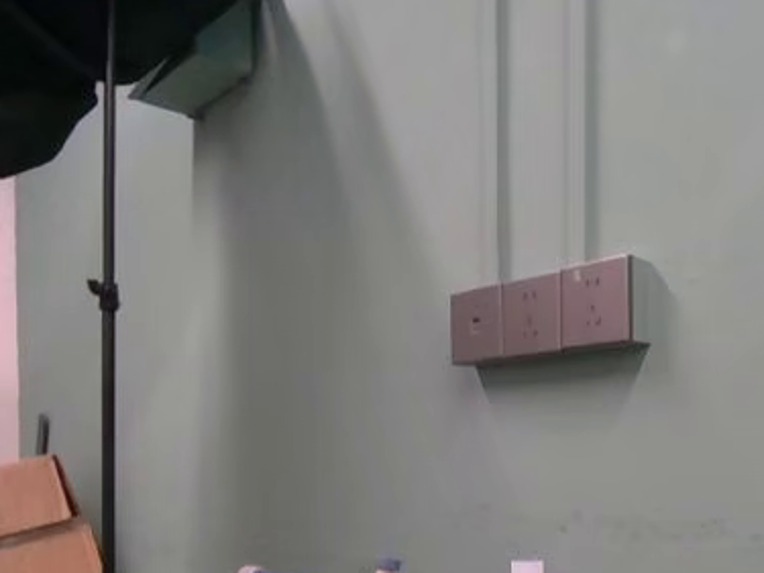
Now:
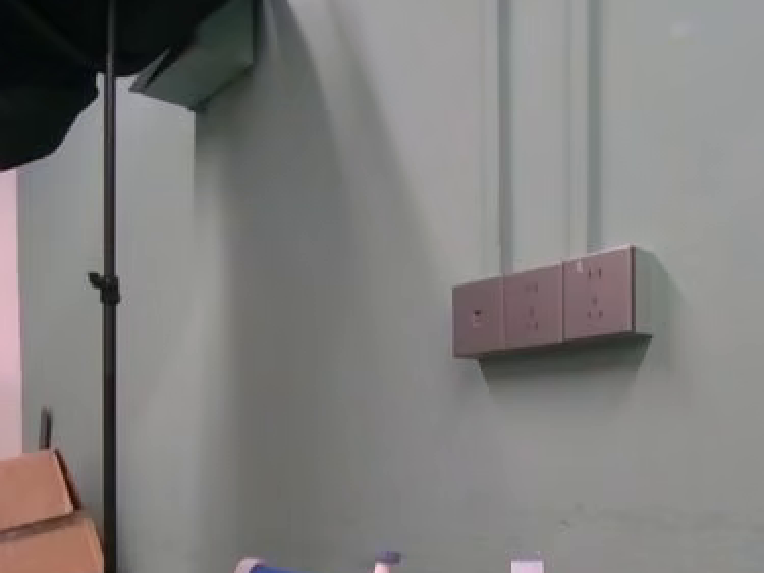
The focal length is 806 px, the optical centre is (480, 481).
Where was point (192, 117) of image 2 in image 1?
[191, 124]
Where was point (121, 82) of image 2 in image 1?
[120, 90]
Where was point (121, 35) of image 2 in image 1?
[120, 45]
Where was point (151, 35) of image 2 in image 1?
[150, 42]
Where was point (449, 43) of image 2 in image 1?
[447, 53]
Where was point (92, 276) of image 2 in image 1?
[91, 283]
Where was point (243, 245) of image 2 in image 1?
[242, 252]
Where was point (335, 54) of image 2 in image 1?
[334, 62]
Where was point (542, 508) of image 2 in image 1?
[541, 515]
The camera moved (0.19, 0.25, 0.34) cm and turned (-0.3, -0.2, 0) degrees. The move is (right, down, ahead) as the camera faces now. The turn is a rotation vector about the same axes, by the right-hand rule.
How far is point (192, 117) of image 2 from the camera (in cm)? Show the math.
In image 1: (191, 124)
Lens distortion: small
Without the rotation = (191, 124) rotated by (0.3, 0.2, 0) degrees = (194, 119)
Parallax in x = 194 - 192 = 2 px, too small to triangulate
Depth by eye ≈ 151.1 cm
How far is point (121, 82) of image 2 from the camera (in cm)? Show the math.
In image 1: (120, 90)
Lens distortion: small
Without the rotation = (120, 90) rotated by (0.3, 0.2, 0) degrees = (122, 85)
Parallax in y = 85 - 82 = 3 px, too small to triangulate
Depth by eye ≈ 169.8 cm
